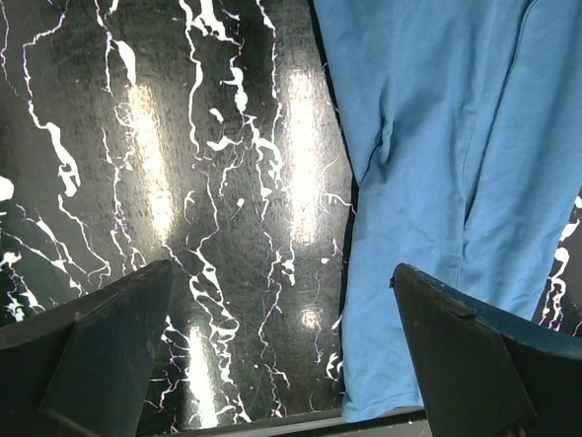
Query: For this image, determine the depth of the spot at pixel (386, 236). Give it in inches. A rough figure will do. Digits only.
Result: 12
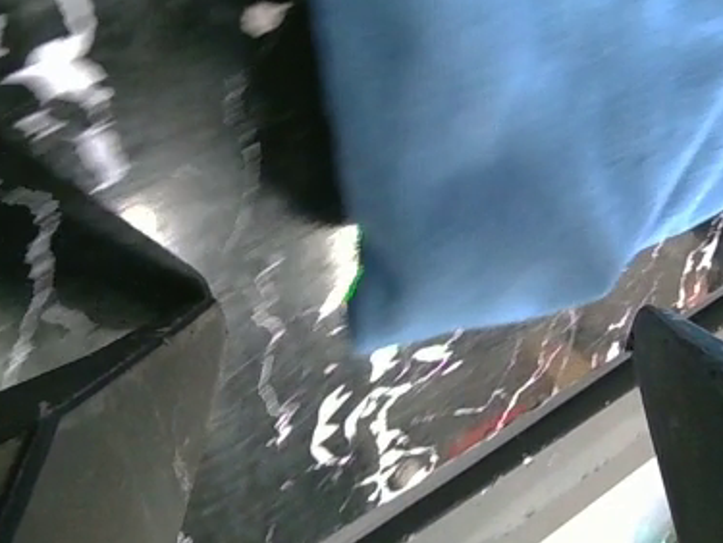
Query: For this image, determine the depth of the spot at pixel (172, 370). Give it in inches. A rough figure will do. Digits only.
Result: 5
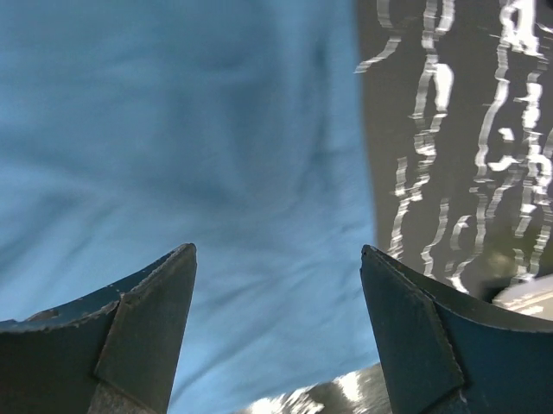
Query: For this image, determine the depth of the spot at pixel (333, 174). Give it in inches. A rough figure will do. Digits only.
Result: 8
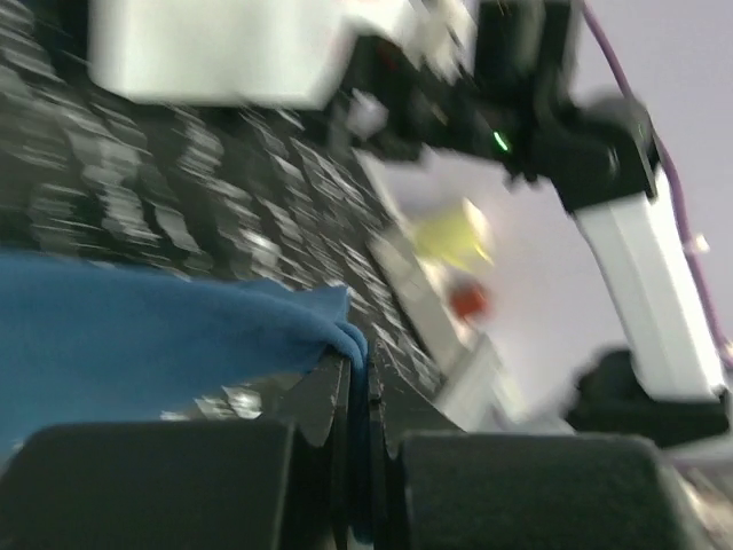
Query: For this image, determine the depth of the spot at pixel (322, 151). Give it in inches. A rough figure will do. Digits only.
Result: 27
